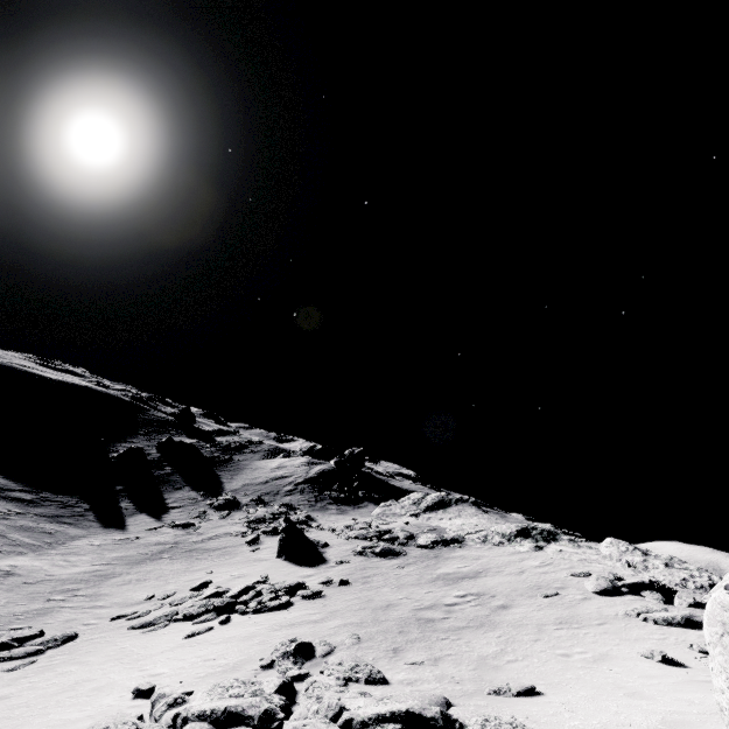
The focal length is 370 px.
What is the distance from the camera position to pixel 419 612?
13.4 metres

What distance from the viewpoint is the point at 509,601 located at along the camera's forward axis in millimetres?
14380

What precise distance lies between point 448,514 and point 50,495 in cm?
3514

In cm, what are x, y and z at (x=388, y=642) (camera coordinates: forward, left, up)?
(1086, -72, -828)

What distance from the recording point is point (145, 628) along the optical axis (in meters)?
14.6

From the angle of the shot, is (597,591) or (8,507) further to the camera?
(8,507)

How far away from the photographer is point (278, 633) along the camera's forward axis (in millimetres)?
12153

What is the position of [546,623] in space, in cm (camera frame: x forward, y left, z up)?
(1206, -593, -859)

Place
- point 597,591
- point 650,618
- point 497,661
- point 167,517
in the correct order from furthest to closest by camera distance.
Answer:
1. point 167,517
2. point 597,591
3. point 650,618
4. point 497,661

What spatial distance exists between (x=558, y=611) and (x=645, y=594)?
4172 mm

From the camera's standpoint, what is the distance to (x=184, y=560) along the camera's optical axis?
79.7 feet

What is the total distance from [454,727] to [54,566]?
26069 mm

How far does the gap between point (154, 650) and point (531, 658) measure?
1158 cm

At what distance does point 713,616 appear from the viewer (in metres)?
4.13

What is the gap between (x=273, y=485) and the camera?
133ft

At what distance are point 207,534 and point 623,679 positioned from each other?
2815cm

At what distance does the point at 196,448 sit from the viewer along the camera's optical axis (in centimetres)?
4960

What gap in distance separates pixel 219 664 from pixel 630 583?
50.3 feet

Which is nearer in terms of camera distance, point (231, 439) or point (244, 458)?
point (244, 458)

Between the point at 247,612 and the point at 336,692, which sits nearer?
the point at 336,692

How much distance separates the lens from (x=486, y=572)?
18295 mm

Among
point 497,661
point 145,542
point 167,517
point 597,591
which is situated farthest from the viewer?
point 167,517

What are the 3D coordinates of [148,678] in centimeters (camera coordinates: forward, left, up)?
(996, 582, -857)
